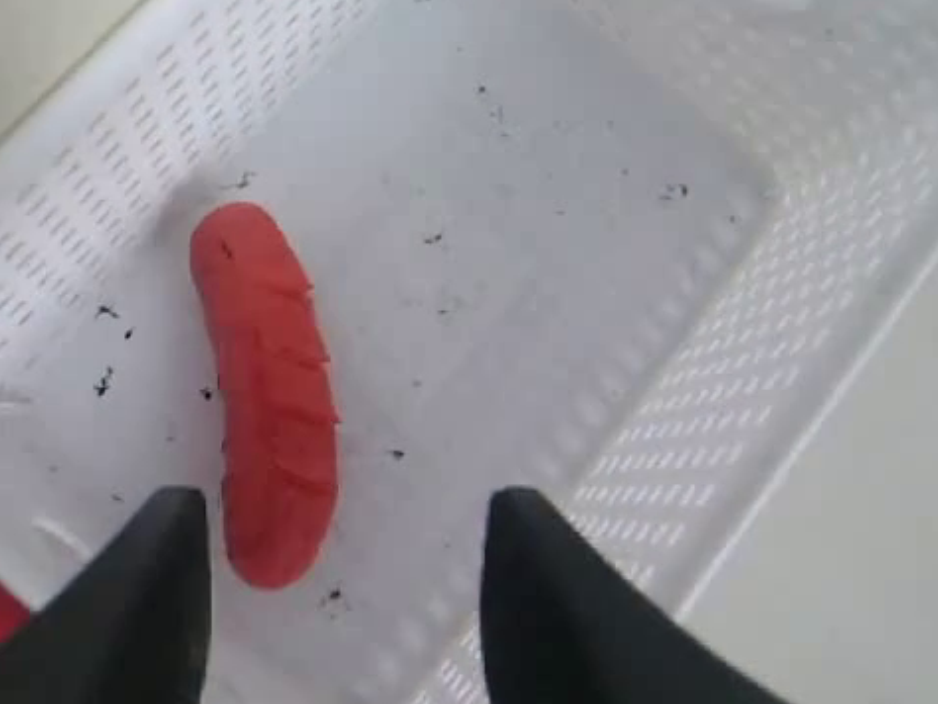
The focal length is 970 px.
Question: Give your best guess for how wide the red sausage is.
Options: 0.027 m | 0.039 m
Answer: 0.027 m

Question: In the real world, how long is the red sausage?
Options: 0.096 m | 0.142 m | 0.210 m | 0.310 m
Answer: 0.096 m

Question: What's the distance from my viewpoint to the red sausage?
Options: 0.129 m | 0.072 m | 0.232 m | 0.415 m
Answer: 0.232 m

